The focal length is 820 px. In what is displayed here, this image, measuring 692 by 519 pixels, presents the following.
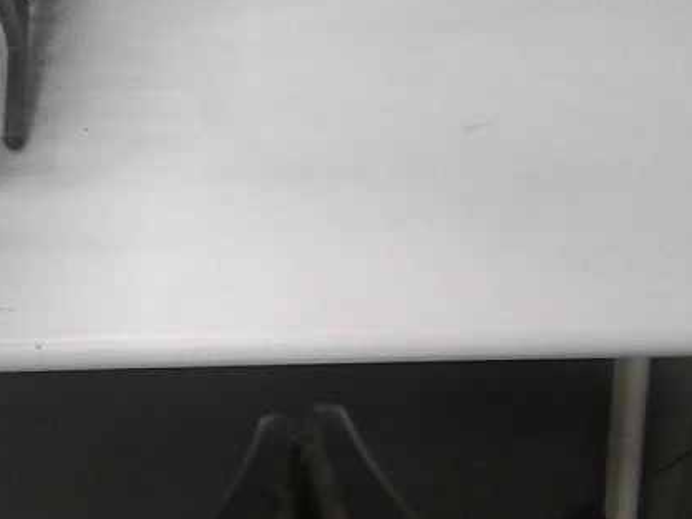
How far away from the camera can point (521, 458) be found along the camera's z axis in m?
1.122

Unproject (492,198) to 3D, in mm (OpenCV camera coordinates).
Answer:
(74, -31, 424)

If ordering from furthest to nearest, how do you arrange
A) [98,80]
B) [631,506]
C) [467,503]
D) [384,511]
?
1. [467,503]
2. [631,506]
3. [98,80]
4. [384,511]

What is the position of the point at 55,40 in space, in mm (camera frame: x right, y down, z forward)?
(-163, -123, 451)

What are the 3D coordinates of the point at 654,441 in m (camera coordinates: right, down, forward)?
(0.341, 0.202, 0.939)

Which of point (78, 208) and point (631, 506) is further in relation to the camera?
point (631, 506)

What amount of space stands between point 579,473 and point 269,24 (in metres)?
0.851

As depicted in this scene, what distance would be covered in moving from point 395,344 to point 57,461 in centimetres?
83.7

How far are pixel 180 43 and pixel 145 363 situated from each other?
0.188m

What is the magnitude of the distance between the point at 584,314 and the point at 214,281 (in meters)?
0.177

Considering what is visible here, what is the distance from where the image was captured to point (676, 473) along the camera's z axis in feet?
2.931

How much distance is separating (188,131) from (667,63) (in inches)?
10.66

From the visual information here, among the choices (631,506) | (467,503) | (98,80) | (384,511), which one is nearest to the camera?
(384,511)

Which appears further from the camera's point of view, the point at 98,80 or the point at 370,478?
the point at 98,80

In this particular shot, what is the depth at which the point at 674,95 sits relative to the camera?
0.464 meters

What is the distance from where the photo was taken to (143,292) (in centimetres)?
38.5

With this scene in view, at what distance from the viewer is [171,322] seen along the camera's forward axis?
38.0 cm

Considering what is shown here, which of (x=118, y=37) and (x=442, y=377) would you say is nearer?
(x=118, y=37)

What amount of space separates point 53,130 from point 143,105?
0.049 m

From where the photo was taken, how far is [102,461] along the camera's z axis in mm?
1080

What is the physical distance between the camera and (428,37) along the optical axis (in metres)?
0.472

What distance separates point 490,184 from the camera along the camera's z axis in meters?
0.428

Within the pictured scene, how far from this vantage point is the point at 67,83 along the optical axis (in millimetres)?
438
